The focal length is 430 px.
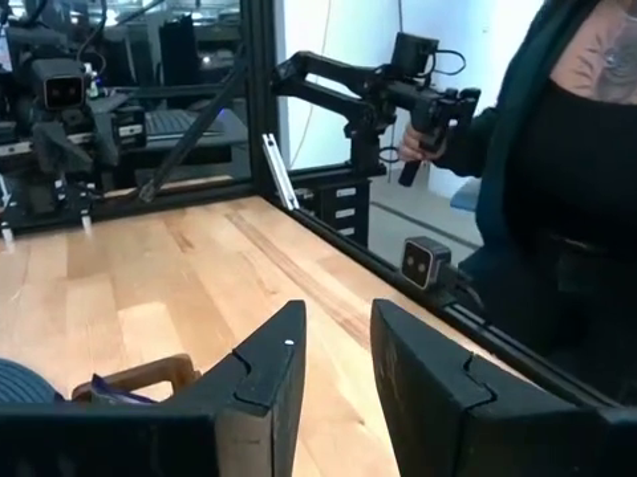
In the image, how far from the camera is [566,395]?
0.333 metres

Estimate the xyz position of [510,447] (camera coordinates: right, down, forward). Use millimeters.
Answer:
(23, 25, 51)

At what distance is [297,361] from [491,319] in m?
0.378

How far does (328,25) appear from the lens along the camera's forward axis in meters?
3.298

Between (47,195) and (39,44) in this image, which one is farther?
(47,195)

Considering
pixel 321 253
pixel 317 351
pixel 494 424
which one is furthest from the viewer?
pixel 321 253

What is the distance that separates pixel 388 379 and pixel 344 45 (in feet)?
12.014

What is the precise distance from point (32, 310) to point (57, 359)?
0.351 ft

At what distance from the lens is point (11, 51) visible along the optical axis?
0.502 metres

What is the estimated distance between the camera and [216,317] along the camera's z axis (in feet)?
1.420

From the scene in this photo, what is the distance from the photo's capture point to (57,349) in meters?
0.382

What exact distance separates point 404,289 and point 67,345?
0.344 meters

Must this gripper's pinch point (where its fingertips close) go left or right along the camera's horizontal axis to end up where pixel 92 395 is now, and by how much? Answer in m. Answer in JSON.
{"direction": "left", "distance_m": 0.138}

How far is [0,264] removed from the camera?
0.541 meters

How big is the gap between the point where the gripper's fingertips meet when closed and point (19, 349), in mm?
400

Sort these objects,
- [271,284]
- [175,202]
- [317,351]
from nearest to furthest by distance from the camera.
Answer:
[317,351], [271,284], [175,202]

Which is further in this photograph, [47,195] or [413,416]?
[47,195]

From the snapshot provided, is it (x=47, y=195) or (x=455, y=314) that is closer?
(x=455, y=314)

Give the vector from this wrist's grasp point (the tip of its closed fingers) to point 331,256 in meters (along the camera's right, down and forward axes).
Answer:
(0.010, 0.003, 0.459)

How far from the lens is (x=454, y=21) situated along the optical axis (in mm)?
3093

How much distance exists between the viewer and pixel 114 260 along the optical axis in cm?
55.5

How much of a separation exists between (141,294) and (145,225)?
0.763 ft

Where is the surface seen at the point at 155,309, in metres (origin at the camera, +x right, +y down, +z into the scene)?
(-0.172, 0.075, 0.445)

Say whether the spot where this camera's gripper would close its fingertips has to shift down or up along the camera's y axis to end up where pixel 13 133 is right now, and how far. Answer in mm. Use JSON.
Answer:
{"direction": "up", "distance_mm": 140}

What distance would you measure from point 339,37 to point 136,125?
124.37 inches

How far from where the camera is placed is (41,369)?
35.7 cm

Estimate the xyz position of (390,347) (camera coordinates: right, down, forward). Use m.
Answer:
(0.015, 0.023, 0.091)
